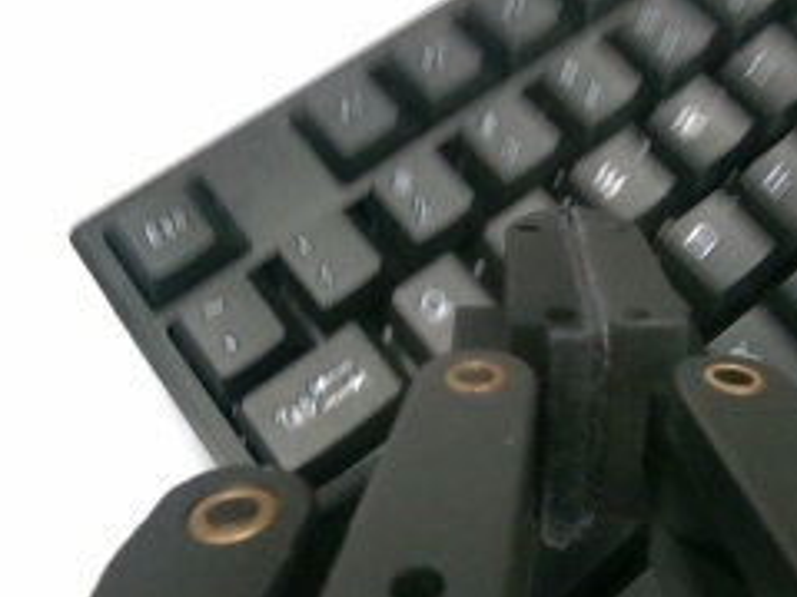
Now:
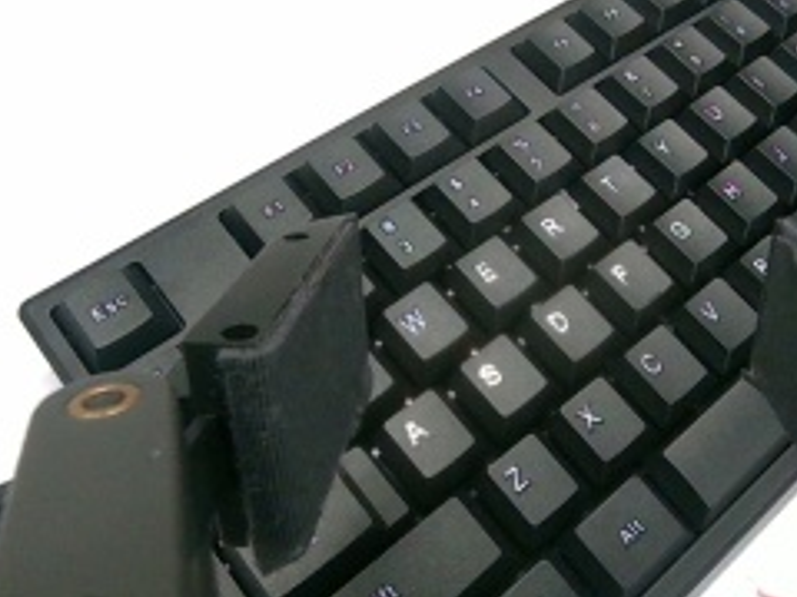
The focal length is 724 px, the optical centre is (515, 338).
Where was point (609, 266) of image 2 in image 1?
[767, 173]
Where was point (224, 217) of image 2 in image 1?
[297, 123]
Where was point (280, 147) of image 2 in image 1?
[360, 45]
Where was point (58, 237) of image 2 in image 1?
[117, 154]
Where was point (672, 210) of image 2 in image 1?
out of view
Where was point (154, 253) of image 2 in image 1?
[218, 167]
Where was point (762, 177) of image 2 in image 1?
out of view
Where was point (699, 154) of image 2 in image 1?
out of view
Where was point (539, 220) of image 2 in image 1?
[677, 117]
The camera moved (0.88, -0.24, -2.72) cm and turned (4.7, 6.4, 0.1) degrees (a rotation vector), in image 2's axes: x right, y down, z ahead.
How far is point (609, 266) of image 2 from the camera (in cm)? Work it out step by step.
Same point in image 1: (767, 173)
Lens distortion: small
With the camera's turn undone = (767, 173) rotated by (-4.7, -6.4, -0.1) degrees = (676, 238)
Parallax in x = 676 - 609 = 67 px
Pixels from centre = 676 - 515 = 161 px
Depth = (focal length * move right - pixels from centre * move ahead) / parallax = (724 * 0.88 - 161 * (-2.72)) / 67 = (637.12 - (-437.92)) / 67 = 1075.04 / 67 = 16.0 cm
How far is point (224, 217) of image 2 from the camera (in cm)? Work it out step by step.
Same point in image 1: (297, 123)
Lens distortion: small
With the camera's turn undone = (297, 123) rotated by (-4.7, -6.4, -0.1) degrees = (211, 179)
Parallax in y = 179 - 217 = -38 px
Pixels from centre = 179 - 338 = -159 px
Depth = (focal length * move down - pixels from centre * move ahead) / parallax = (724 * (-0.24) - (-159) * (-2.72)) / (-38) = (-173.76 - 432.48) / (-38) = -606.24 / (-38) = 16.0 cm
